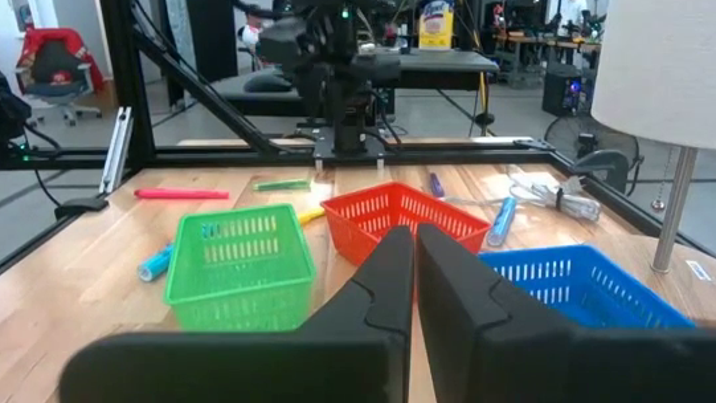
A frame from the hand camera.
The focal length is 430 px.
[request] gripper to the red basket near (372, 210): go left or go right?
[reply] Left.
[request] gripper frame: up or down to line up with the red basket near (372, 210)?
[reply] Down.
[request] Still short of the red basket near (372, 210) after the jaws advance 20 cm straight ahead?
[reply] Yes.
